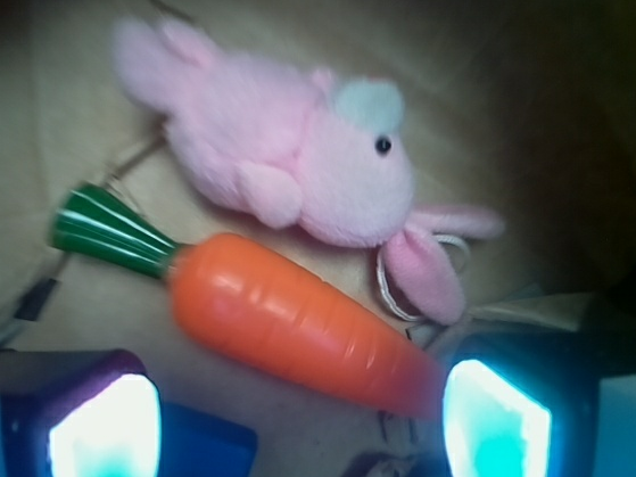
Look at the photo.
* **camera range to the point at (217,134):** 3.5 in
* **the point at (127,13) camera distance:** 4.2 in
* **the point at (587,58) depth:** 3.6 in
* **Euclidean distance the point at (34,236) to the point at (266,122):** 2.9 in
